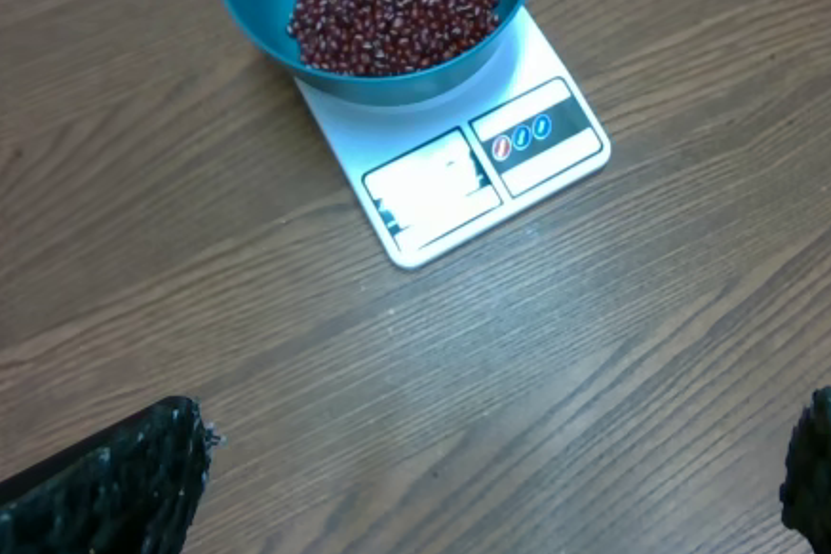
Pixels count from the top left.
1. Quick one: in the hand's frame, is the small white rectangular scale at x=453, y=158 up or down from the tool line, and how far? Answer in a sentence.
You'd move 6.2 cm down.
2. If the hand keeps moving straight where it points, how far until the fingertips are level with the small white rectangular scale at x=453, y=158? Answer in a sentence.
That'd be 27.9 cm.
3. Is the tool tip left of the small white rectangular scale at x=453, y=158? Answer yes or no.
No
